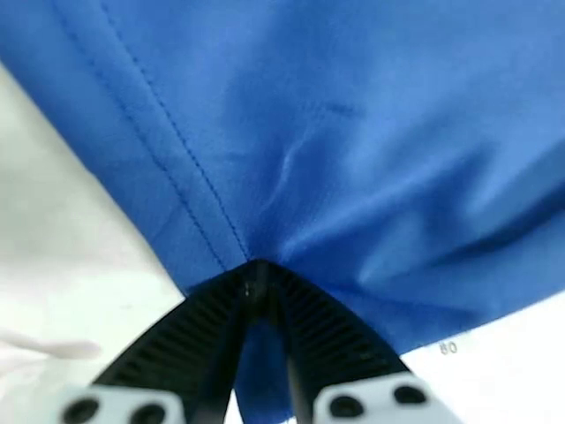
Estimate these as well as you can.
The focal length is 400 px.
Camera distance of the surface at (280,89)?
Roughly 9.4cm.

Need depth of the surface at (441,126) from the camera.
Roughly 10.1cm.

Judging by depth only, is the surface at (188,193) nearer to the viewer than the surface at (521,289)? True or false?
True.

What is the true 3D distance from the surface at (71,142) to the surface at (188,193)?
Roughly 2.8cm.

